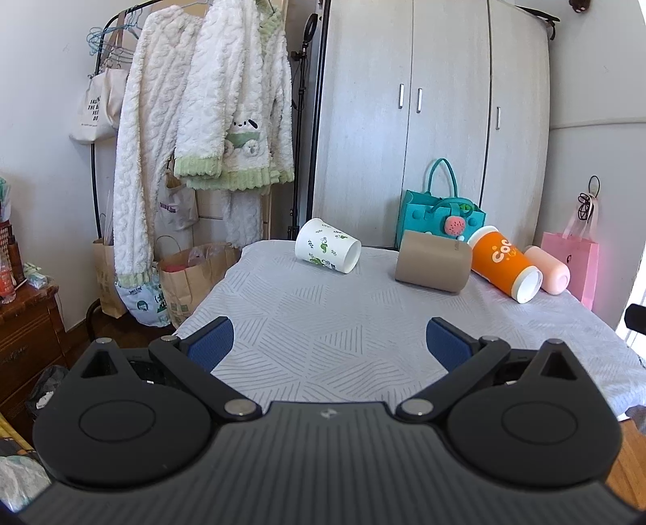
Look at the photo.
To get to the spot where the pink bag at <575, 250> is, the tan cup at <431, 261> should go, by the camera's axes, 75 centimeters right, 1 centimeter up and 41 centimeters forward.
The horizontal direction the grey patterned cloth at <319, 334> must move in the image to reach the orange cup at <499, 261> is right.
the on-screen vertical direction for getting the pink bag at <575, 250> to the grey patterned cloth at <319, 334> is down
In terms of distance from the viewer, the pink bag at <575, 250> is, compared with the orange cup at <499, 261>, farther.
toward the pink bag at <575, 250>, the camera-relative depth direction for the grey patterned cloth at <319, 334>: farther
